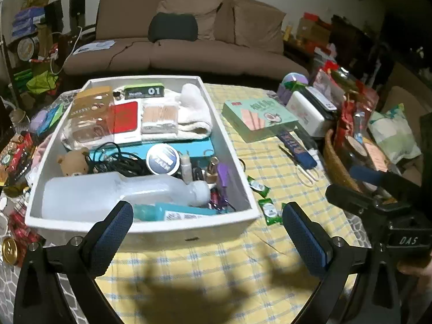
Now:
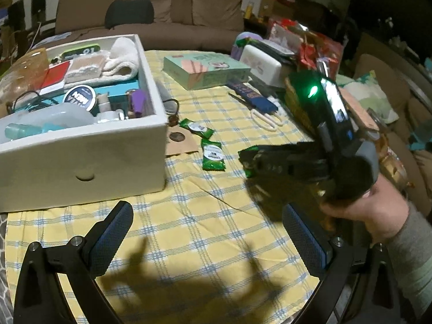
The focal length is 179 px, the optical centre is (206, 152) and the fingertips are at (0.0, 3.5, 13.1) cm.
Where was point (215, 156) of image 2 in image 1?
[271, 213]
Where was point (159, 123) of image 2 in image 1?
[255, 216]
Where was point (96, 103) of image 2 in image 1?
[180, 164]
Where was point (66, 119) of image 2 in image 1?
[173, 196]
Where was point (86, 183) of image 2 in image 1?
[189, 241]
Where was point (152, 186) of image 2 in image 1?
[231, 239]
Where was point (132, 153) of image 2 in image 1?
[232, 229]
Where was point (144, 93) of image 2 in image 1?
[227, 166]
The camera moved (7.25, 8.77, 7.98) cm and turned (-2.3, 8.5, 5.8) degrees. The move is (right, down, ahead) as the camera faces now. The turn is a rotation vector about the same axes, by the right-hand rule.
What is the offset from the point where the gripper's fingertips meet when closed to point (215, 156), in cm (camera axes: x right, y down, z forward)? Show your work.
Same point in image 1: (271, 213)
Lens distortion: too large to triangulate
Depth ≈ 25.2 cm
Right of the camera = (x - centre x) * depth / focal length = (215 - 206) * 25.2 / 179 = 1.3 cm
Down from the camera = (y - centre y) * depth / focal length = (156 - 152) * 25.2 / 179 = 0.6 cm
Offset = (right, down, depth) - fingertips = (1.3, 0.6, 25.2) - (0.0, 3.5, 13.1) = (1.3, -2.9, 12.1) cm
If I closed now, would that point be between the fingertips? no
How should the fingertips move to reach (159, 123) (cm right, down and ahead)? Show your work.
Same point in image 1: (255, 216)
Lens distortion: too large to triangulate
Depth ≈ 13.5 cm
Right of the camera ≈ -3.7 cm
Down from the camera ≈ -2.3 cm
Offset = (right, down, depth) - fingertips = (-3.7, -2.3, 13.5) - (0.0, 3.5, 13.1) = (-3.7, -5.8, 0.4) cm
If I closed now, would that point be between the fingertips? no
